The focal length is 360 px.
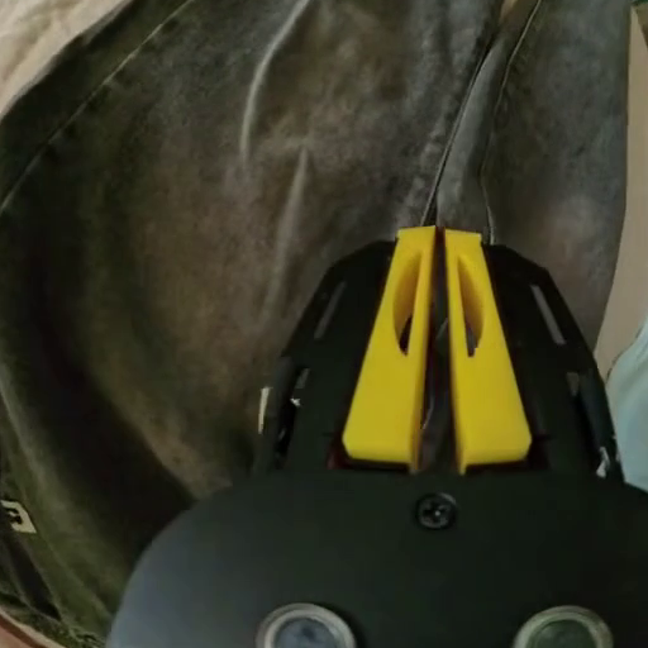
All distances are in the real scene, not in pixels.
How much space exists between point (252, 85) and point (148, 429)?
0.21m

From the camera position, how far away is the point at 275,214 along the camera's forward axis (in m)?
0.22

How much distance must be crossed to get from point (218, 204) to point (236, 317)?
68 mm

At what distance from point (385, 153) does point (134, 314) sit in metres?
0.19

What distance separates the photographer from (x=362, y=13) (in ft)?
0.63

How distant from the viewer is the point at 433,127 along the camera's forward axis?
0.22m

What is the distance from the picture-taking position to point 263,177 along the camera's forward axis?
21.0 centimetres

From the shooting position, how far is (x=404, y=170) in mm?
221

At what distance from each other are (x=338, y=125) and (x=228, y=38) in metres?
0.10

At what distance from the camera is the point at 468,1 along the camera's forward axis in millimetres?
190

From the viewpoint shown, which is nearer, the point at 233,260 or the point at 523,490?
the point at 523,490

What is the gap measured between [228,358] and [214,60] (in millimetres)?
187

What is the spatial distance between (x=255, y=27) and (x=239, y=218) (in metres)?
0.13

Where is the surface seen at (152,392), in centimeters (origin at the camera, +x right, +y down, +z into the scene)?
(-10.1, 4.3, 20.5)

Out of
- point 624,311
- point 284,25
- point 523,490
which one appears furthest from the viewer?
point 624,311

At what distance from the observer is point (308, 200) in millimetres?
217

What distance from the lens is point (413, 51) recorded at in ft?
0.67

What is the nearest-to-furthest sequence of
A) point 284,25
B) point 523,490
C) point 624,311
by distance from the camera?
1. point 523,490
2. point 284,25
3. point 624,311

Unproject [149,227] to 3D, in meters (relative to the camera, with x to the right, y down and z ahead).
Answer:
(-0.108, -0.051, 0.205)

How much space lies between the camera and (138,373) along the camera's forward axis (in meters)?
0.20

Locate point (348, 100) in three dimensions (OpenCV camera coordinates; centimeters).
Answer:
(0.9, -14.6, 20.7)

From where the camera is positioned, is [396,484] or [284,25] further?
[284,25]
